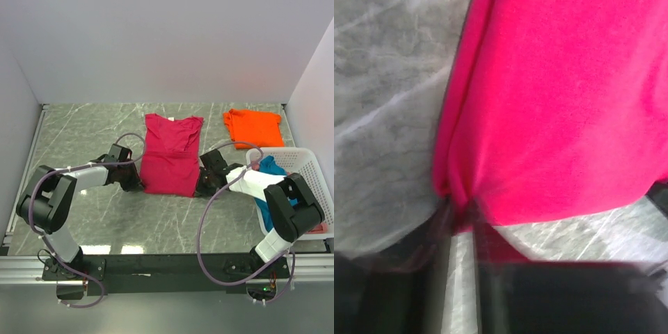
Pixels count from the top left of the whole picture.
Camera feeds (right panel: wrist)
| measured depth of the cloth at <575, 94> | 155 millimeters |
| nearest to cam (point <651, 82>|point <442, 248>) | Point <442, 248> |
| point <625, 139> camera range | 202 millimeters |
